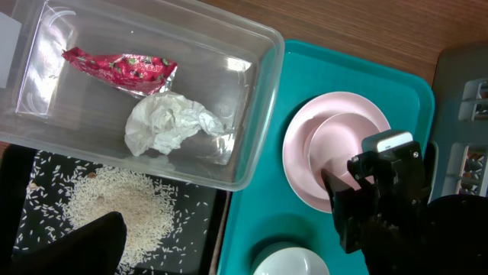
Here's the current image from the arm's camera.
Prompt: how much do we shift the wrist sideways to center the fingers on the red snack wrapper at [138, 73]
Tell me briefly.
Response: 141 millimeters to the left, approximately.

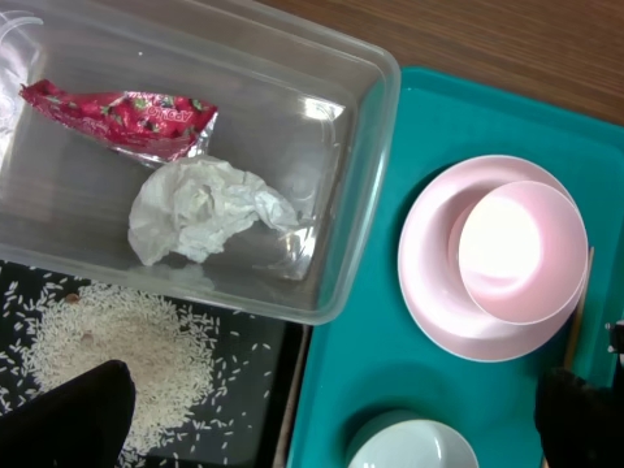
Prompt: how much do we shift the wrist sideways to center the fingers on the red snack wrapper at [151, 125]
Tell me briefly.
Response: 144 millimeters to the left, approximately.

